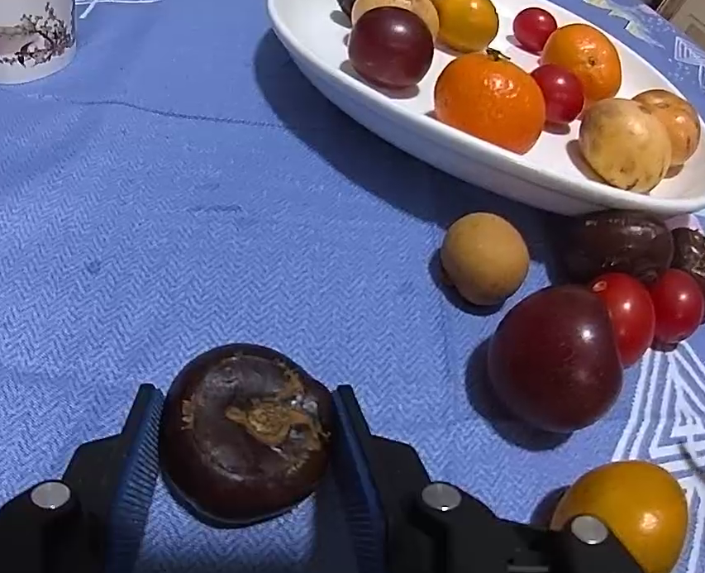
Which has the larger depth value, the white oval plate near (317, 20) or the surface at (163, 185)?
The white oval plate near (317, 20)
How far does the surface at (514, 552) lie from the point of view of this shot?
Approximately 7.3 centimeters
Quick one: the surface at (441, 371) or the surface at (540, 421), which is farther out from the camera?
The surface at (441, 371)
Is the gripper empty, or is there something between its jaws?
Something is between its jaws
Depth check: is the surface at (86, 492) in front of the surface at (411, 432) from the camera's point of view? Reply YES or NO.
YES
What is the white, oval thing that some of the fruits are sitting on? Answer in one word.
Plate
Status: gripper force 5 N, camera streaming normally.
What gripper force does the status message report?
The reported gripper force is 5 N.
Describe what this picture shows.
A gripper is around a dark brown, round fruit on a blue cloth, with more fruits of various colours nearby and on a white dish.
